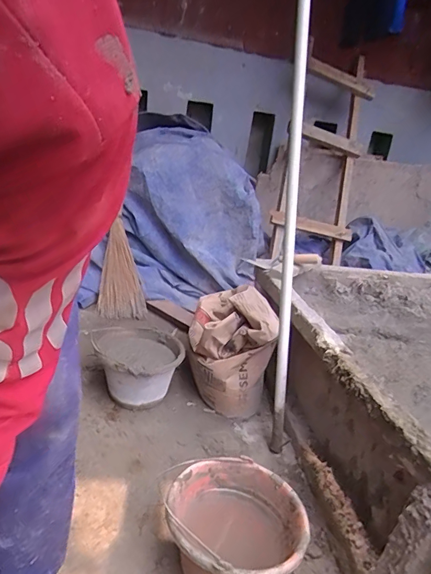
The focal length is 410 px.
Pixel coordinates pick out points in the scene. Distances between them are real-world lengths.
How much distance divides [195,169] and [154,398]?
997 millimetres

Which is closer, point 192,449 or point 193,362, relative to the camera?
point 192,449

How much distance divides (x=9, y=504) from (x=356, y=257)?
63.17 inches

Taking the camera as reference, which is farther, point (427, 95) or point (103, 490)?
point (427, 95)

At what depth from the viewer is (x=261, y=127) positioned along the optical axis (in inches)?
86.09

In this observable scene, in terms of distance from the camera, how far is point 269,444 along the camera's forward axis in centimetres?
106.5

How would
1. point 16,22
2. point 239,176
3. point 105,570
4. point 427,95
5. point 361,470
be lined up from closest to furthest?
point 16,22 → point 105,570 → point 361,470 → point 239,176 → point 427,95

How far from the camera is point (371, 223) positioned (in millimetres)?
1842

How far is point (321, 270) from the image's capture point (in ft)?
4.58

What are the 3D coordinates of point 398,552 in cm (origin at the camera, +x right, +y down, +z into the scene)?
(28.0, 40.7, 62.8)

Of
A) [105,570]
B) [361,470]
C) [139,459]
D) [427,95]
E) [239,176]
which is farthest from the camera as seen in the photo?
[427,95]

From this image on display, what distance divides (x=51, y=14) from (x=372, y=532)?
88.6 centimetres

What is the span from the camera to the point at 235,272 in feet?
5.72

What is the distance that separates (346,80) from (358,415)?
5.782ft

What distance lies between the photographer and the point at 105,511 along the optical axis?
0.84 m

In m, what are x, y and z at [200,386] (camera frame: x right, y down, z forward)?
(-0.043, 0.288, 1.189)

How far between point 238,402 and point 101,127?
1016mm

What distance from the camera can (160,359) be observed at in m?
1.16

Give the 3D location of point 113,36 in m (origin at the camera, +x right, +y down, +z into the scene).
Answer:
(-0.048, -0.118, 0.193)

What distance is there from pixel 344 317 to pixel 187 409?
0.64 meters

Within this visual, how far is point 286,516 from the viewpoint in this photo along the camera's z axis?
750 millimetres

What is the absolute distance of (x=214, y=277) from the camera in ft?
5.47

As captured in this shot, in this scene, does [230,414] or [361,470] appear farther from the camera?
[230,414]
